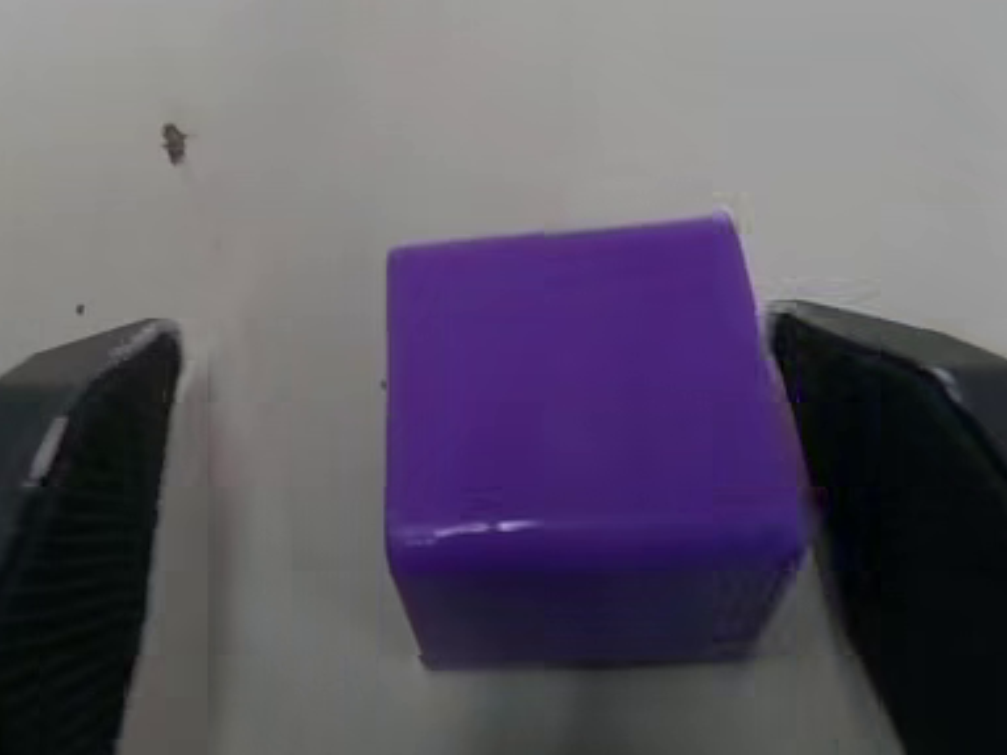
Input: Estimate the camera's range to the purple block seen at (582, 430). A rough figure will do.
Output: Roughly 8 centimeters from the viewpoint.
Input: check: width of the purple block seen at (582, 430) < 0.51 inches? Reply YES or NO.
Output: NO
